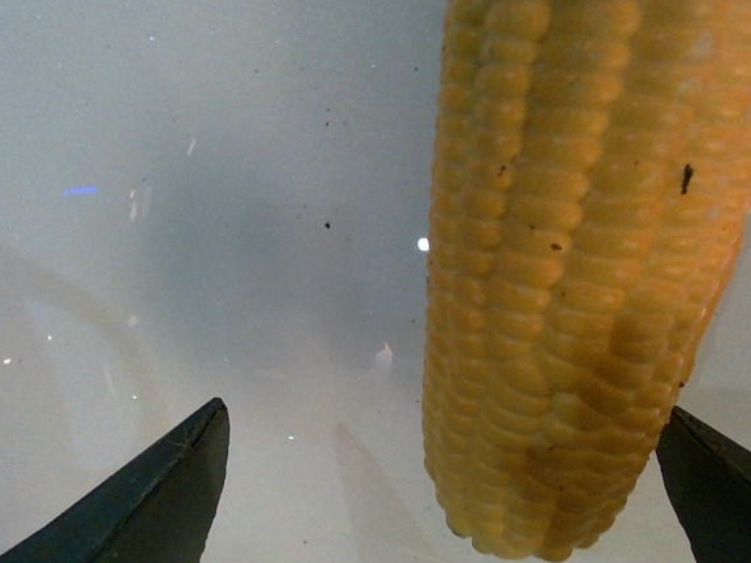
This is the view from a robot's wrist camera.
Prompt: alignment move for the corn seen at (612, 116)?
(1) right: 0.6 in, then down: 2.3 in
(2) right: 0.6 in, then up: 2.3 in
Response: 2

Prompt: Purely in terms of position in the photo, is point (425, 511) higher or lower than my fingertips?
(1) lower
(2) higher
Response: 1

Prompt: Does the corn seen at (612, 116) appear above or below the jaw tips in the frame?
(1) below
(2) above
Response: 2

